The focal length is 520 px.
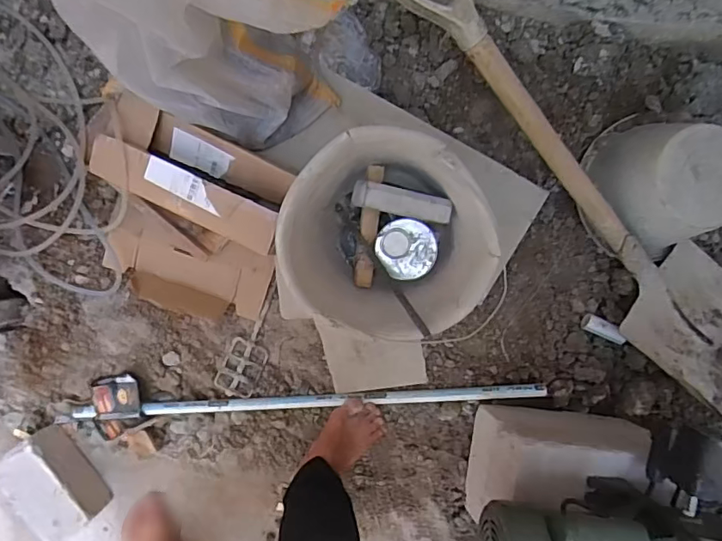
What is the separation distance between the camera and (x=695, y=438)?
2.152 ft

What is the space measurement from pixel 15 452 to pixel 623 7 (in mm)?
1285

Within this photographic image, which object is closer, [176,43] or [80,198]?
[176,43]

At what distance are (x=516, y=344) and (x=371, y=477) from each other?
1.235 ft

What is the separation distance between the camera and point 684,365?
3.082 feet

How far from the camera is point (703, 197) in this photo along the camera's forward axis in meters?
0.79

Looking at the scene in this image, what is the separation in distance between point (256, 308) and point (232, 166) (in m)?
0.27

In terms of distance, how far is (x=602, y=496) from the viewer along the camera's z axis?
752 mm

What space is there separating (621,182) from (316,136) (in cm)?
51.9

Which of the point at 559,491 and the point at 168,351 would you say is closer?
the point at 559,491

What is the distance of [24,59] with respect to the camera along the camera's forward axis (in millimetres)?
910

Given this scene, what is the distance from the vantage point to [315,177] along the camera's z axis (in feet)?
2.35

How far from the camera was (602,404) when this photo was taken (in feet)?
3.17

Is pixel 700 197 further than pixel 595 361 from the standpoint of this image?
No

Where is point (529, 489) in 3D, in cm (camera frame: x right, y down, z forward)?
(25.0, 32.5, 77.1)

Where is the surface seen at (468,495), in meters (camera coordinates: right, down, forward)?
(0.195, 0.410, 0.949)

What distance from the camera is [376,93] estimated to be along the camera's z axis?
0.92m

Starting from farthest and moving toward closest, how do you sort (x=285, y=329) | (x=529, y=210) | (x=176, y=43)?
1. (x=285, y=329)
2. (x=529, y=210)
3. (x=176, y=43)

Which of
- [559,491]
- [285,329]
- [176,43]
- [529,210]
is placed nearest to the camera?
[176,43]

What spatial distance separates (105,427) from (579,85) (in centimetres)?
108.8

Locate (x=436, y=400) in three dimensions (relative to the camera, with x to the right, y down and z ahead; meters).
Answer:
(0.139, 0.240, 0.960)

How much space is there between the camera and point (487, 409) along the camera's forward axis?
91.1cm

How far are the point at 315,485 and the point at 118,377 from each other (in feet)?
1.43
